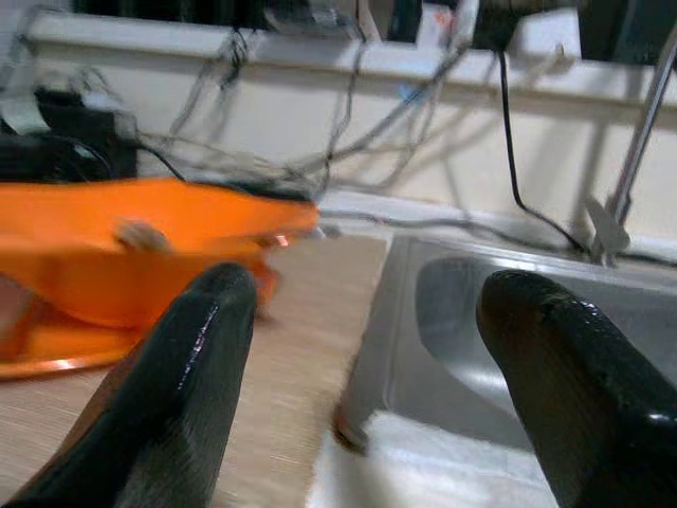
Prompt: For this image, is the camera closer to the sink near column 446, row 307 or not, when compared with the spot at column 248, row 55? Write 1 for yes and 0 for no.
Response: 1

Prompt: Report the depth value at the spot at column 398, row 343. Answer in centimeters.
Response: Somewhere near 26.0cm.

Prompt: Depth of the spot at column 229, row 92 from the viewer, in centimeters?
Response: Depth: 63.6cm.

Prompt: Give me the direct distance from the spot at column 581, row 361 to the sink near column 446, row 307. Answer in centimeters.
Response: roughly 45.9cm

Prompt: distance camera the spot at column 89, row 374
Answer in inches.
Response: Estimated at 7.4in.

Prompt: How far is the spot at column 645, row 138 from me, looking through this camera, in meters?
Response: About 0.494m.

